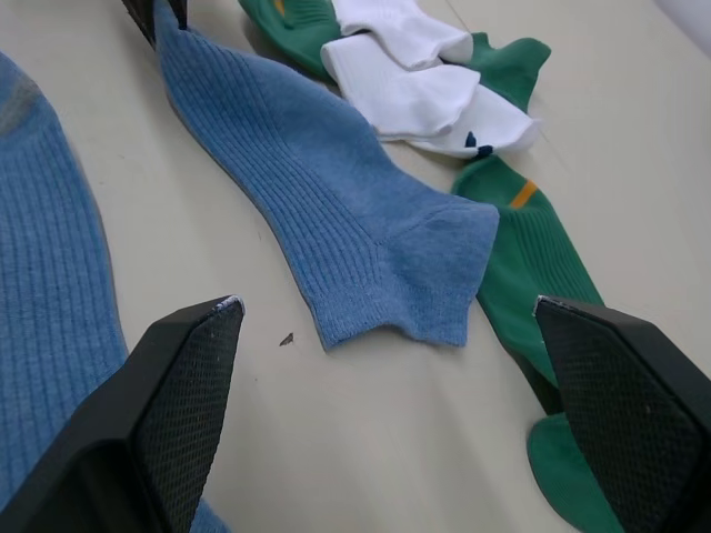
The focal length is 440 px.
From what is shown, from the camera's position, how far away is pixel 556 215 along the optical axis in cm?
24.2

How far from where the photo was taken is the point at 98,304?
139 mm

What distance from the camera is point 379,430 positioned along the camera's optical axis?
0.155 meters

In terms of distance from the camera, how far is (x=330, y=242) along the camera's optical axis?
18.5 centimetres

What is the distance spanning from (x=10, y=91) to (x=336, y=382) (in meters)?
0.167

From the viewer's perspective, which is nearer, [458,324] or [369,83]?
[458,324]

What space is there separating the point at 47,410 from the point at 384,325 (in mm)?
115

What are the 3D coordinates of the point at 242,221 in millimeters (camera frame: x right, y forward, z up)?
(-47, 180, 17)

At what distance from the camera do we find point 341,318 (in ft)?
0.551

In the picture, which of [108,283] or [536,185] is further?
[536,185]

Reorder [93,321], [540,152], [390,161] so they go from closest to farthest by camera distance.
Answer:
[93,321] → [390,161] → [540,152]

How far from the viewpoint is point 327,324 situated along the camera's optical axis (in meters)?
0.165

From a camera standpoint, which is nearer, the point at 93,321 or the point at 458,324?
the point at 93,321

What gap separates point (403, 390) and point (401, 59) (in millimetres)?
193

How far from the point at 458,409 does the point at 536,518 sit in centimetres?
4.7

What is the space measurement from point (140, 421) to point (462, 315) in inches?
5.90

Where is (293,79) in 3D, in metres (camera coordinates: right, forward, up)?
(-0.030, 0.209, 0.089)

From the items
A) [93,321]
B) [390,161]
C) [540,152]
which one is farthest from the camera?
[540,152]

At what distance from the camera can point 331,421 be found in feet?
0.493

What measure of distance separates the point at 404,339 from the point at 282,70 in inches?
5.45

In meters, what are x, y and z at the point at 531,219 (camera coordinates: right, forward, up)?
(0.094, 0.231, 0.023)

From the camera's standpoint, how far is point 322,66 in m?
0.247

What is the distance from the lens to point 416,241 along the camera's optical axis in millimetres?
197
